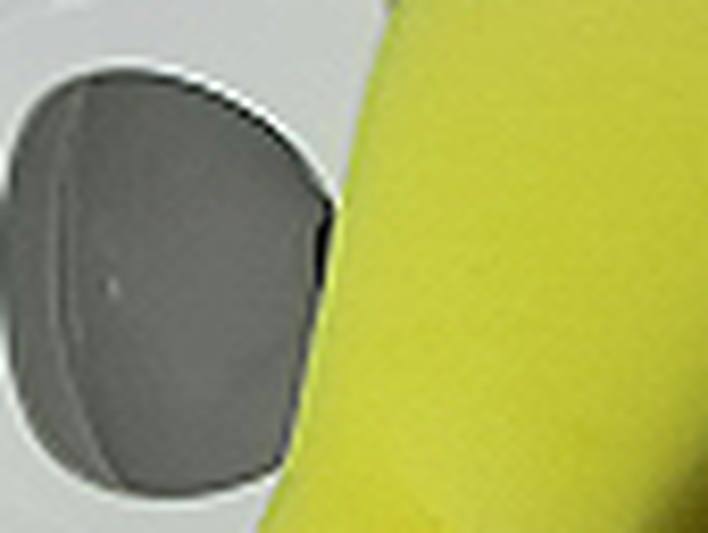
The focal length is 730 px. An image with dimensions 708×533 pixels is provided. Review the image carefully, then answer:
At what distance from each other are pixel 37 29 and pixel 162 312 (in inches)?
7.66

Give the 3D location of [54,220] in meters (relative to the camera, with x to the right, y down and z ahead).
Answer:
(-0.190, -0.029, 0.503)

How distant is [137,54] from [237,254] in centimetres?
18.5

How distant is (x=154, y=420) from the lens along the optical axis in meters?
0.506

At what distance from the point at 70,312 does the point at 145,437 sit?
3.83 inches

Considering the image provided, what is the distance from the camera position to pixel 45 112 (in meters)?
0.458

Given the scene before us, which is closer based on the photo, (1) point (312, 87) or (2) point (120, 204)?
(1) point (312, 87)

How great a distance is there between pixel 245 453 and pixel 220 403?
0.138 ft

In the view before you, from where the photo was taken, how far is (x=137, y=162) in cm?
51.4

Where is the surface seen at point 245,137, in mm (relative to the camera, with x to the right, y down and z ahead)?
(-71, -87, 509)

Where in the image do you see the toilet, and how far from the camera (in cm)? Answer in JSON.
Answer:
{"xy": [137, 20], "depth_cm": 36.4}

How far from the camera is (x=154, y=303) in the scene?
529 millimetres

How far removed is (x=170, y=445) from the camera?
495 mm

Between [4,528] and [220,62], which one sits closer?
[220,62]

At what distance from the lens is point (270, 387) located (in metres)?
0.508

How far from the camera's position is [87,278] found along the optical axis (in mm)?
520

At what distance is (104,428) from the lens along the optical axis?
0.496m
